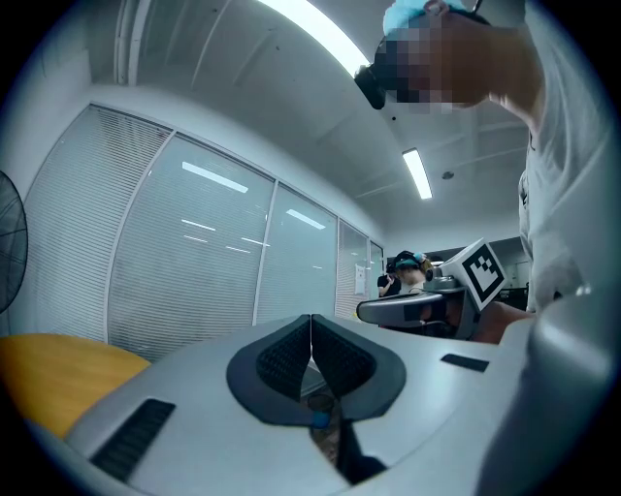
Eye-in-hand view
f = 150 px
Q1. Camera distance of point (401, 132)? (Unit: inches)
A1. Looks like 70.0 in.

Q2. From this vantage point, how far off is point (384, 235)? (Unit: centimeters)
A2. Approximately 354.0 cm.

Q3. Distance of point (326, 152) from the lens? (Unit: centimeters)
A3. Roughly 226.2 cm from the viewpoint.

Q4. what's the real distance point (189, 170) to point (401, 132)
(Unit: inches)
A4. It's about 112.4 in.

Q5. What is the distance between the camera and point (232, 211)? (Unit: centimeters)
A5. Around 110.1 cm.

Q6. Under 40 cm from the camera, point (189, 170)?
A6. no

